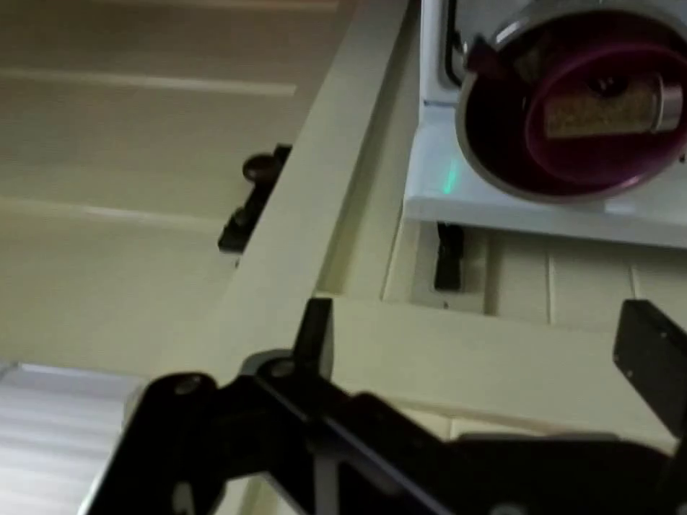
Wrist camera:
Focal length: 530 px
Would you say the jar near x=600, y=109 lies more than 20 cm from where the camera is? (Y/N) Y
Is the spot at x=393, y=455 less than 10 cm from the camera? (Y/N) Y
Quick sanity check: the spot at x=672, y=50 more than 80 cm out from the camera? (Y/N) N
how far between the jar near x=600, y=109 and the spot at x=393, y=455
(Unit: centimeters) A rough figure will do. Approx. 38 cm
